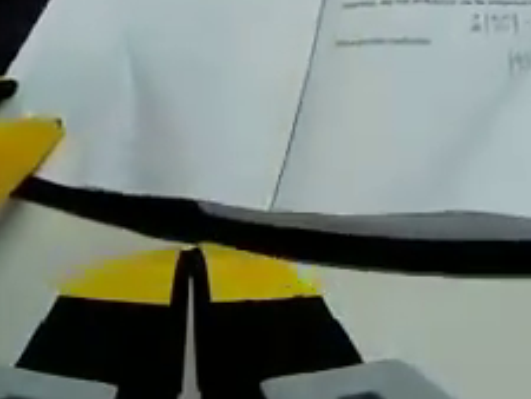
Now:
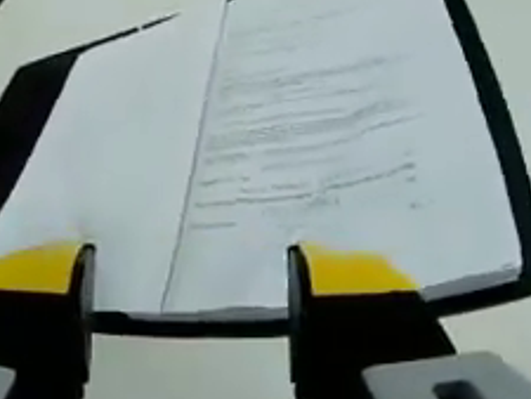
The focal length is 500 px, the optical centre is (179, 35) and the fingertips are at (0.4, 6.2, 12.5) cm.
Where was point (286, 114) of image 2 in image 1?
out of view
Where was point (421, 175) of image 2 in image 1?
out of view
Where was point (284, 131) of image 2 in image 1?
out of view
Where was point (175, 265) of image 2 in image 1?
[305, 109]
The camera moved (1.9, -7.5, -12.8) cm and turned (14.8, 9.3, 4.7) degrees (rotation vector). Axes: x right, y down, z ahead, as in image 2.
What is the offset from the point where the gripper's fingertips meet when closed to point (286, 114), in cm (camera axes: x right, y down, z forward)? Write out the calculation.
Match in image 1: out of view, so can't triangulate
Depth ~ 31.7 cm
Right of the camera ~ 7.0 cm
Down from the camera ~ 5.2 cm
From the fingertips = (right, down, depth) - fingertips = (7.0, 5.2, 31.7) - (0.4, 6.2, 12.5) = (6.6, -1.0, 19.2) cm
Is that point where the fingertips would close? no
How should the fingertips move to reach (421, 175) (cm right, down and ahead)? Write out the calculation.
Match in image 1: out of view, so can't triangulate
Depth ~ 23.1 cm
Right of the camera ~ 12.6 cm
Down from the camera ~ 7.3 cm
From the fingertips = (right, down, depth) - fingertips = (12.6, 7.3, 23.1) - (0.4, 6.2, 12.5) = (12.2, 1.1, 10.6) cm
Is that point where the fingertips would close? no
